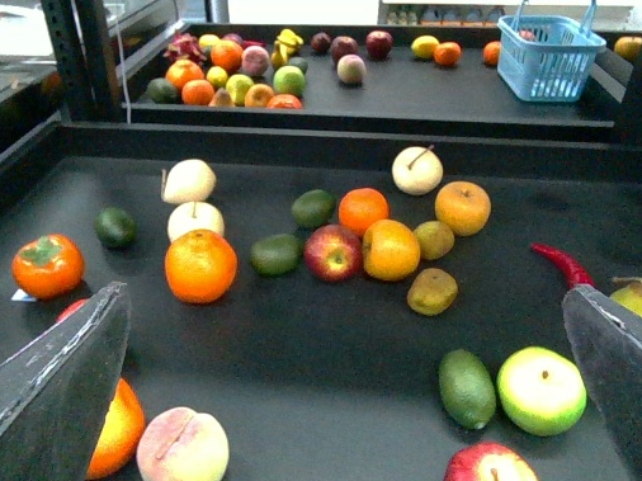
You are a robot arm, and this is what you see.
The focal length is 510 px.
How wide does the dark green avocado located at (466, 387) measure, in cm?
5.6 centimetres
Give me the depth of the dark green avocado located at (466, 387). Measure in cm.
52.7 centimetres
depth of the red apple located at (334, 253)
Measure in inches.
27.7 inches
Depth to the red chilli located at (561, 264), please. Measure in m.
0.729 metres
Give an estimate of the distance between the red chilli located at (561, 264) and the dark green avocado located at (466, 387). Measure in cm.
30.4 centimetres
